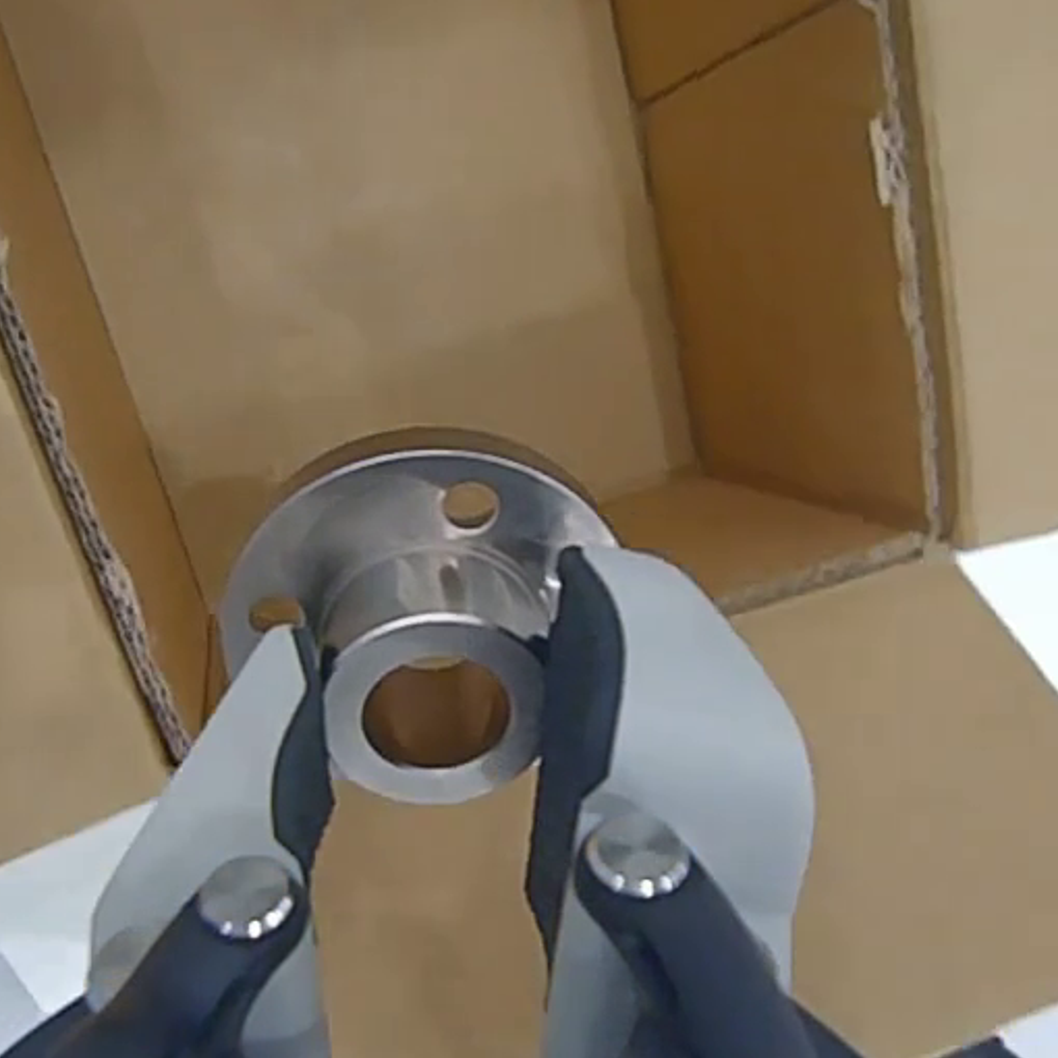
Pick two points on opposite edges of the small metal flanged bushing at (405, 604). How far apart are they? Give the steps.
Physical span ≈ 3.9 cm
Opposite edges: (246, 546), (534, 651)
Span in pixels = √((534 − 246)² + (651 − 546)²) = 307 px
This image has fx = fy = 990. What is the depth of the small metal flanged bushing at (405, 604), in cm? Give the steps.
Distance = focal length × physical span ÷ span in pixels = 990 × 3.9 ÷ 307 = 12.6 cm
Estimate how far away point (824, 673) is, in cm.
26.8
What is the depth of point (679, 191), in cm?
36.9
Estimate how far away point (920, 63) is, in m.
0.238
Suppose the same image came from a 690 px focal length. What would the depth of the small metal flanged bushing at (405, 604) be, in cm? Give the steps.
Distance = focal length × physical span ÷ span in pixels = 690 × 3.9 ÷ 307 = 8.8 cm
